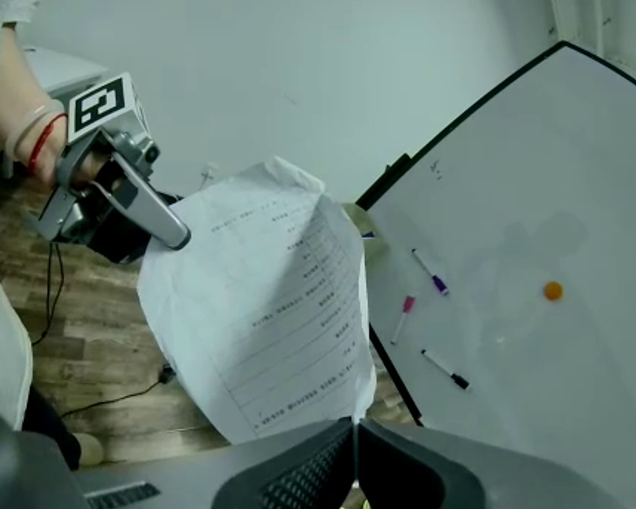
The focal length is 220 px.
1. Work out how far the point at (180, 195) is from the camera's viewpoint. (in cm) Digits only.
168.9
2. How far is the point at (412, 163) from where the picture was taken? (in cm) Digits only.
51.4
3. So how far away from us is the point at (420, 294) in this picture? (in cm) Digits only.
41.9
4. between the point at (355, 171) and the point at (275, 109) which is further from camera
point at (355, 171)
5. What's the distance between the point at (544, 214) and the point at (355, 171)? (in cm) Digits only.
179.0
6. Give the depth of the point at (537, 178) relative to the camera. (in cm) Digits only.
31.3
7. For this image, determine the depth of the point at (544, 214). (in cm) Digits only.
29.2
